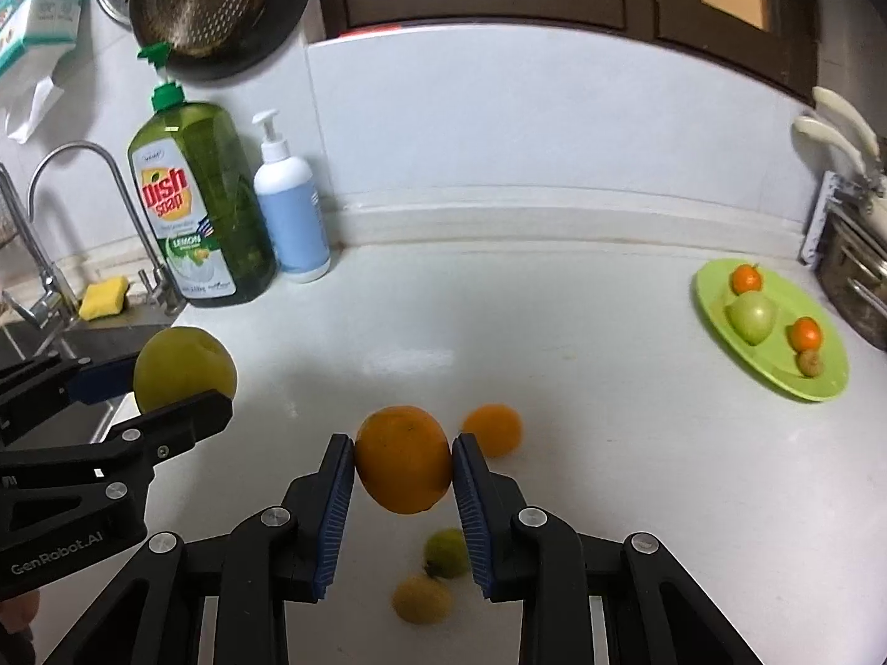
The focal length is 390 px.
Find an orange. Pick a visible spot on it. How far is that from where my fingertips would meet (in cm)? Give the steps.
Where the fingertips would meet: pixel (406, 447), depth ~ 12.9 cm
Orange: pixel (402, 447), depth ~ 11.2 cm
Forward = object depth - fingertip depth = 11.2 - 12.9 = -1.7 cm
Right of the fingertips ~ -0.1 cm
Down from the fingertips ~ -0.5 cm
Distance = sqrt(forward**2 + right**2 + down**2) = sqrt((-1.7)**2 + (-0.1)**2 + (-0.5)**2) = 1.8 cm
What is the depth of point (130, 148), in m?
0.272
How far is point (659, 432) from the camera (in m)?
0.224
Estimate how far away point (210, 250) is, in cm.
34.6
